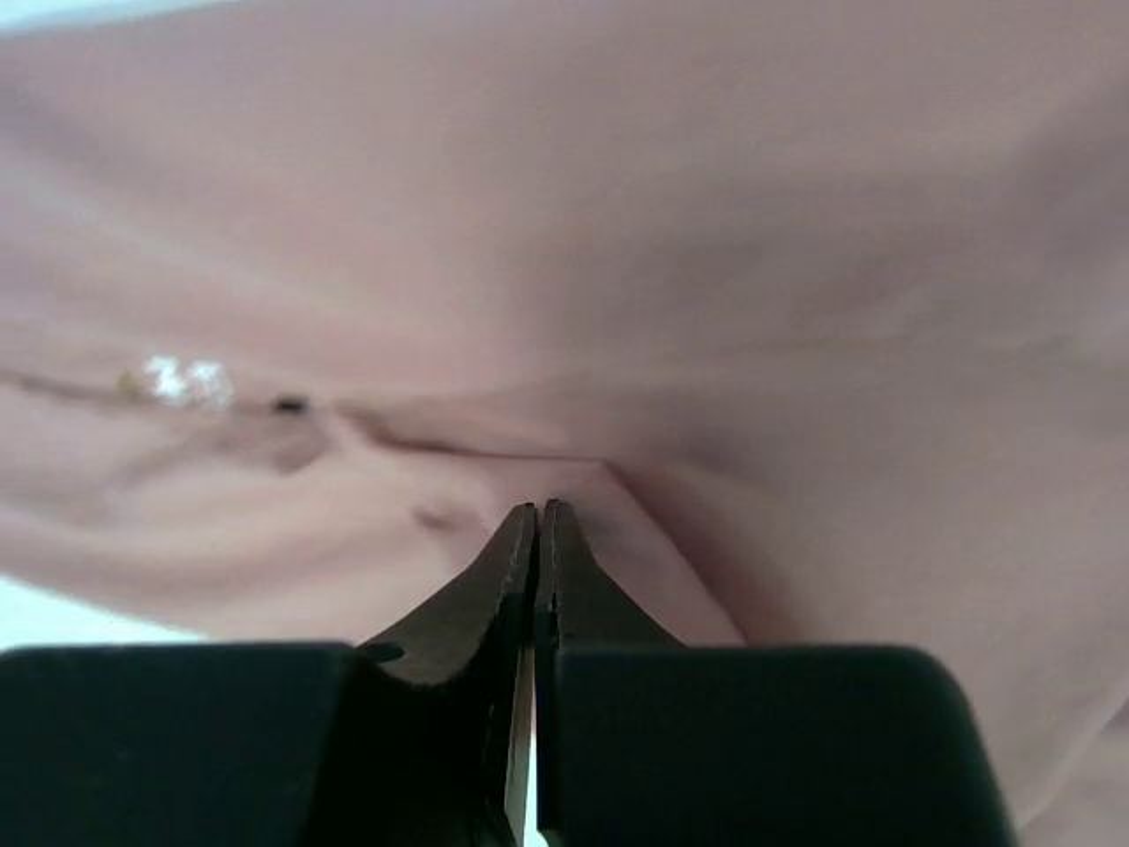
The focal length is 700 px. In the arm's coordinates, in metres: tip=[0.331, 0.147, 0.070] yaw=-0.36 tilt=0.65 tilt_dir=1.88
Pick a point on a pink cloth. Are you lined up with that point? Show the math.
Pink cloth: at (759, 281)
Going straight down, the gripper lands at: (615, 448)
Error right in the image ≈ 0.034 m
Error up in the image ≈ 0.046 m
Image right, in the arm's axes = (cos(yaw), sin(yaw)) = (cos(-0.36), sin(-0.36)) = (0.936, -0.352)
Image up, in the arm's axes = (-sin(yaw), cos(yaw)) = (0.352, 0.936)
Move = error right · image right + error up · image up = 0.034 · (0.936, -0.352) + 0.046 · (0.352, 0.936) = (0.048, 0.031) m
Goal = tip + move = (0.331, 0.147) + (0.048, 0.031) = (0.379, 0.178) m
Length of the move = √(0.048² + 0.031²) = 0.057 m
Lined up (within 0.02 m)? 0.057 ≥ 0.02, so no
